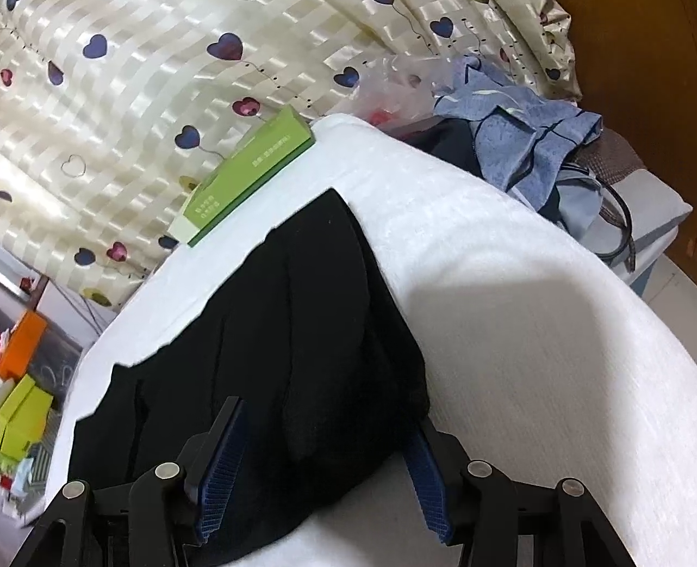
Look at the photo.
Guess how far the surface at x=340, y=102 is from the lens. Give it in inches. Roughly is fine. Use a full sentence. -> The photo places the surface at x=340, y=102 at a depth of 22 inches.
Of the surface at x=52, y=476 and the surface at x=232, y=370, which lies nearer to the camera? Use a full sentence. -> The surface at x=52, y=476 and the surface at x=232, y=370 differ in depth, and the closer of them is the surface at x=232, y=370.
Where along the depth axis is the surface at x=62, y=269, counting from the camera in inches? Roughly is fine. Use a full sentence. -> The surface at x=62, y=269 has a depth from the camera of 19 inches.
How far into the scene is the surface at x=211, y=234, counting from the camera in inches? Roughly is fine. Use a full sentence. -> The surface at x=211, y=234 appears at a camera distance of 17 inches.
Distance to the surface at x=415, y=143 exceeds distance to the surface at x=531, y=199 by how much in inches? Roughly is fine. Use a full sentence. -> The depth gap between the surface at x=531, y=199 and the farther surface at x=415, y=143 is 4 inches.
